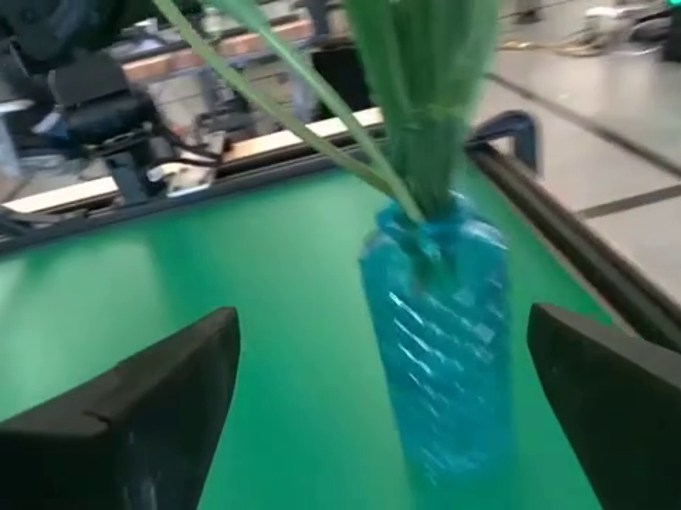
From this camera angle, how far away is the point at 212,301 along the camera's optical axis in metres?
0.370

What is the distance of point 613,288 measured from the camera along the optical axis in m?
0.278

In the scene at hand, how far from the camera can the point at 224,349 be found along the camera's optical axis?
9.3cm

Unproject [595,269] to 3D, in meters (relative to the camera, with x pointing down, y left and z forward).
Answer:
(0.009, -0.162, 0.292)

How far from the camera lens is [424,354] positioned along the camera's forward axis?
184mm

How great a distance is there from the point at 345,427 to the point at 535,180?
0.854 feet

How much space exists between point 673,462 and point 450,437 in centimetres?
14.7

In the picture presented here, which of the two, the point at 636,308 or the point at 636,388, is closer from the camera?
the point at 636,388

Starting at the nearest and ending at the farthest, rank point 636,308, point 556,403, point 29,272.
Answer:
point 556,403 < point 636,308 < point 29,272

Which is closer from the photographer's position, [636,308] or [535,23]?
[636,308]

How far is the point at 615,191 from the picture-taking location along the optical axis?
1.762 metres

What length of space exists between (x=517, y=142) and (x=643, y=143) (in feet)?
6.504

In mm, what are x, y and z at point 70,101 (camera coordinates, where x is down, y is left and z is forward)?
(-148, 259, 434)

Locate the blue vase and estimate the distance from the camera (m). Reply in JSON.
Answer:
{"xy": [436, 340], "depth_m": 0.180}

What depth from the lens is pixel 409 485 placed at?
21.5 centimetres

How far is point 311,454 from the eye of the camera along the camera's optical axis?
0.787 ft

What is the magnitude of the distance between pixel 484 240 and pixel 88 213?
502 millimetres

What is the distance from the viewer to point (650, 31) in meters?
2.907
